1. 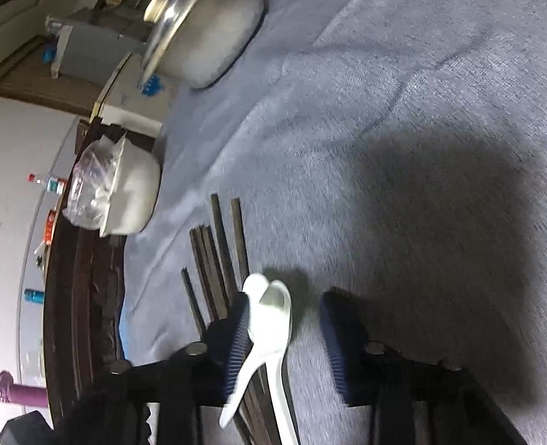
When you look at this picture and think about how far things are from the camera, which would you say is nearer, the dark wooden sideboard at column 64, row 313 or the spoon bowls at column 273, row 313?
The spoon bowls

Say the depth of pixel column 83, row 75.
76.1 inches

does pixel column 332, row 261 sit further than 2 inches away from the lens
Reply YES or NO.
YES

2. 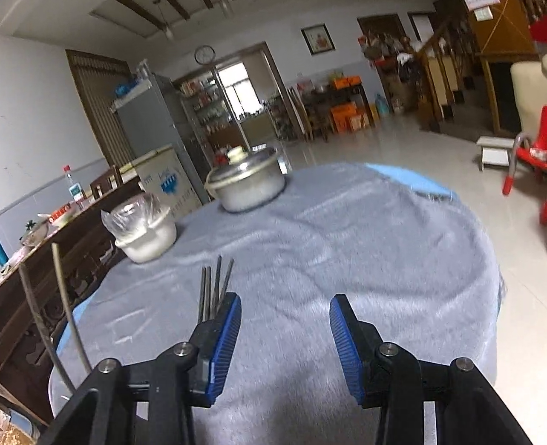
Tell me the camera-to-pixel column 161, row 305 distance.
16.4 inches

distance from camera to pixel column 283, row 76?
166.3 inches

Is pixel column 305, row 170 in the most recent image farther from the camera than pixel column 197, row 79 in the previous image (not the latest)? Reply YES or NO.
YES

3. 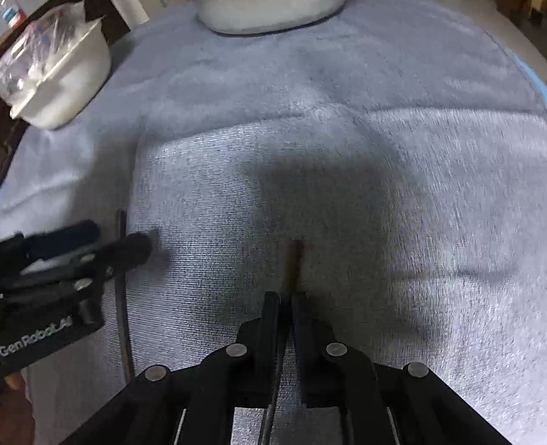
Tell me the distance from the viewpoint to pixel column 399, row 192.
5.2 inches

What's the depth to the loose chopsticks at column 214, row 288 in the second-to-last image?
15.5 inches

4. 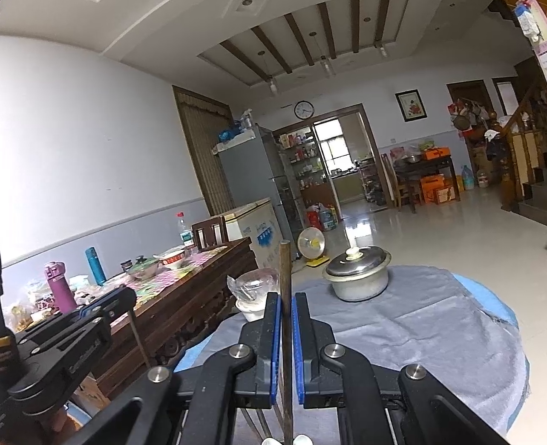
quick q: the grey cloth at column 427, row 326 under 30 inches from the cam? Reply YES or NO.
YES

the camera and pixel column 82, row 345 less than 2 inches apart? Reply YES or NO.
NO

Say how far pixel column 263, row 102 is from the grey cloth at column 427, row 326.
200.8 inches

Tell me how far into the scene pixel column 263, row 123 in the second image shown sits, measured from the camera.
191.4 inches

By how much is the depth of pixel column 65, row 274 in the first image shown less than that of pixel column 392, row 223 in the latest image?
121.0 inches

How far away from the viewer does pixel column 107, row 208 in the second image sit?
31.7 inches

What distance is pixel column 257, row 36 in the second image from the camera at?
152.4 inches

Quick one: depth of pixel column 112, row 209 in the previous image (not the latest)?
6.9 inches

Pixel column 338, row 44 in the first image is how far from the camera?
5.7 inches

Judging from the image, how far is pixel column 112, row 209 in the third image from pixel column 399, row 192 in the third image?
7.8 inches

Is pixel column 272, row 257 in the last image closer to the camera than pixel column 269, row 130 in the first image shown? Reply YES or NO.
NO

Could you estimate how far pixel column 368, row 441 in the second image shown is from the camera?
5.2 inches

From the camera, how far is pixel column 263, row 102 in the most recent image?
190.0 inches

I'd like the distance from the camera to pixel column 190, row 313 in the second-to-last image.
5.3 inches

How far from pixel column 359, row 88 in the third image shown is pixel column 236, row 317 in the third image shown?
6.8 inches

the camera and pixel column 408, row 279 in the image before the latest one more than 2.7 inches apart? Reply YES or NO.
YES

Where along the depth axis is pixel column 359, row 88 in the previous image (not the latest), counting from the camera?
6.5 inches

